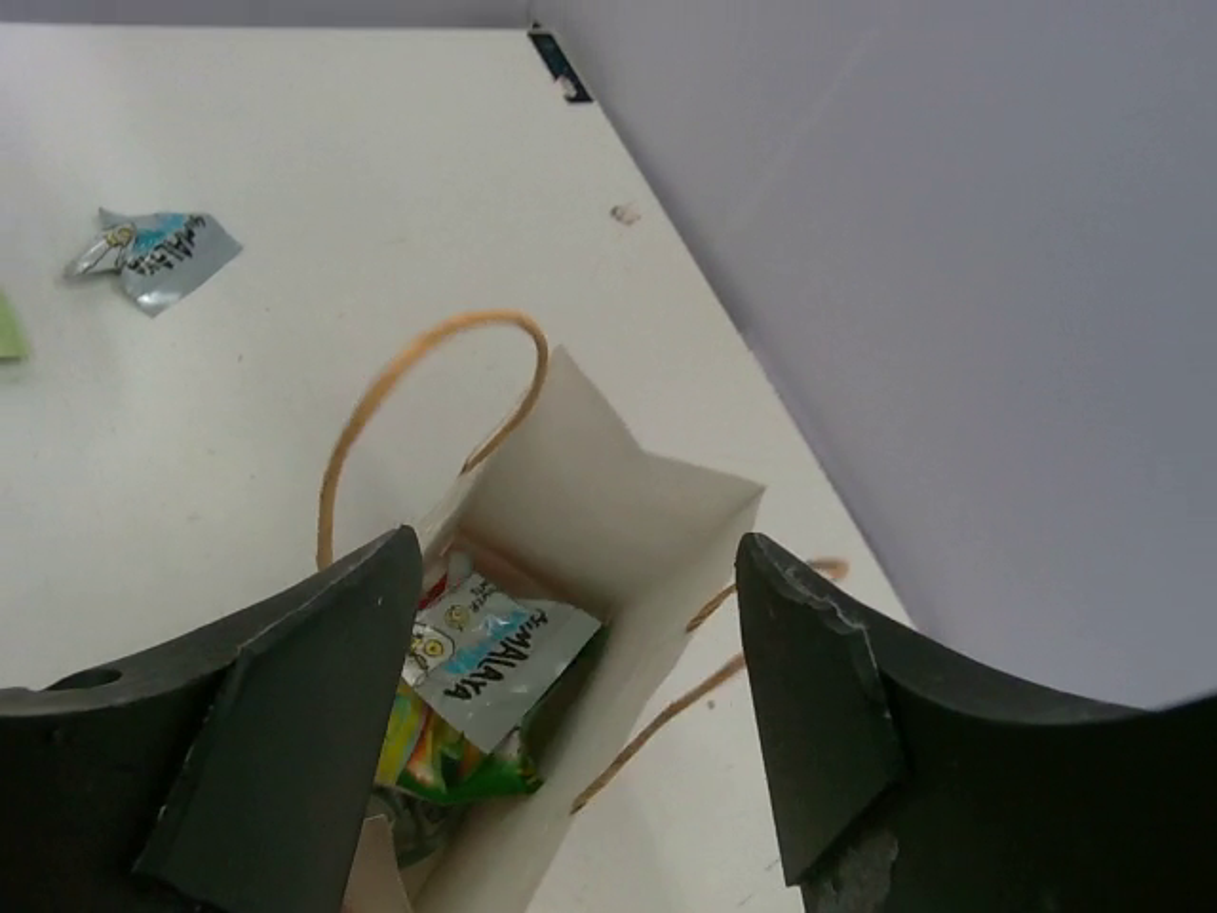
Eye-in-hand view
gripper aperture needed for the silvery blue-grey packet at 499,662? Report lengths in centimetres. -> 7.9cm
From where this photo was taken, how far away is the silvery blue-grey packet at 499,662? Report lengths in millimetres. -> 385mm
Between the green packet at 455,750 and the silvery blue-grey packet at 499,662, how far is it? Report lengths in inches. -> 1.9in
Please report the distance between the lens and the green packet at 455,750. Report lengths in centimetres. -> 35.6cm
